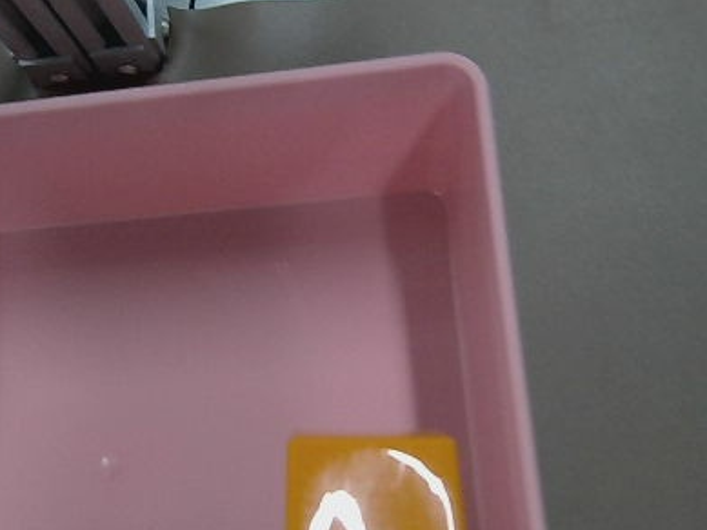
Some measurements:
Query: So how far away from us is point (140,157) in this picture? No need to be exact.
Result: 33 cm
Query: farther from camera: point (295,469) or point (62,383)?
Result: point (62,383)
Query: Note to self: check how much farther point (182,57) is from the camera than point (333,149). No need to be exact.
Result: 7 cm
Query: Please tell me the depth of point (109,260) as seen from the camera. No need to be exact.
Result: 38 cm
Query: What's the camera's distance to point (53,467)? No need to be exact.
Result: 35 cm
